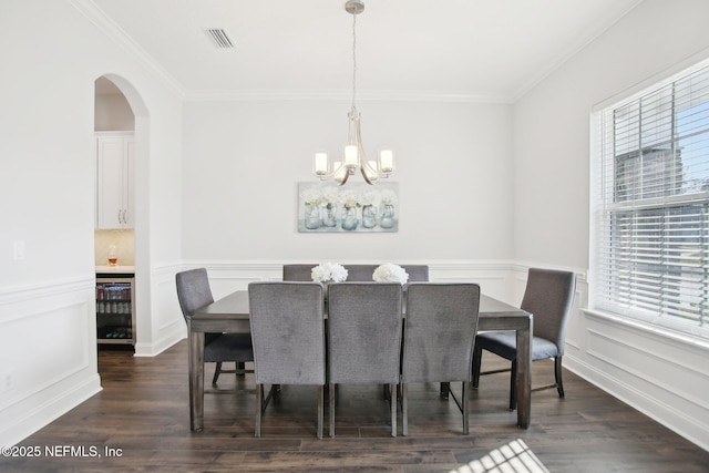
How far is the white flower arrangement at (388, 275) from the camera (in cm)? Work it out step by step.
Opposite edges: (373, 271), (409, 275)
Physical size ≈ 26.5 cm
Size in the image = √((409 - 373)² + (275 - 271)²) = 36 px
Focal length ≈ 370 px
Distance from the camera = focal length × physical size / size in the image = 370 × 26.5 / 36 = 272.4 cm
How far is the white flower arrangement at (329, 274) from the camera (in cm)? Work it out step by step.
Opposite edges: (311, 272), (348, 272)
Physical size ≈ 28.3 cm
Size in the image = 348 - 311 = 37 px
Distance from the camera = focal length × physical size / size in the image = 370 × 28.3 / 37 = 283.0 cm
